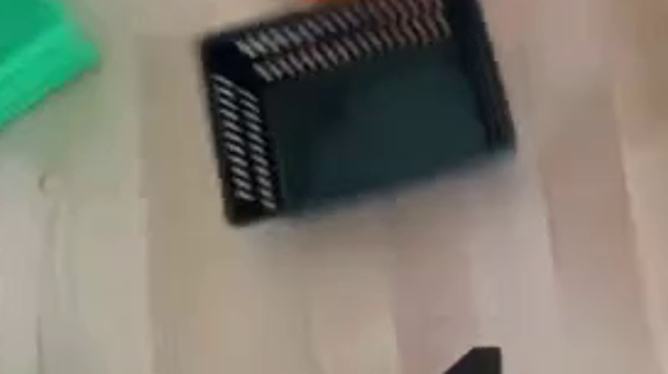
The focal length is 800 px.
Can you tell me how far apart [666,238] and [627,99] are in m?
0.088

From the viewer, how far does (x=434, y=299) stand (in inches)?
17.65

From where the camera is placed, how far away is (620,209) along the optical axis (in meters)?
0.431

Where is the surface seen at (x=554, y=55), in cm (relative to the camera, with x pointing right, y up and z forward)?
(13.4, 8.1, 46.7)

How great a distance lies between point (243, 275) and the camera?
1.587ft

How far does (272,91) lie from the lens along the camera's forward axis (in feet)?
1.661

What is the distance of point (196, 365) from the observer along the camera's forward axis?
0.477 meters

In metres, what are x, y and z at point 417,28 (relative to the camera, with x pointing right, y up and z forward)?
(0.051, 0.094, 0.473)

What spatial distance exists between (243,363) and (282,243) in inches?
2.87

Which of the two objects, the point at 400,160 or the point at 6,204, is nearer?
the point at 400,160

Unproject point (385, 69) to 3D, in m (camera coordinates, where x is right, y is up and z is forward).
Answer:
(0.034, 0.072, 0.492)

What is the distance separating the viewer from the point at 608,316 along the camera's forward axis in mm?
417

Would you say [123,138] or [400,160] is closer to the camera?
[400,160]

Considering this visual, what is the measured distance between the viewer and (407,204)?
1.536 feet

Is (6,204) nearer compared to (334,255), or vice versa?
(334,255)

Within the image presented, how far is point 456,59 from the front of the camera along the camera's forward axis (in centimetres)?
48.1

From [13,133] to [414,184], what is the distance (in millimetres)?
268

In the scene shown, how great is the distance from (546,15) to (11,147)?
1.129 ft

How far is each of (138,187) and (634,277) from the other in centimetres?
30.4

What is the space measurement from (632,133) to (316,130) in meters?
0.190

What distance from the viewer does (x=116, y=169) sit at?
0.525m
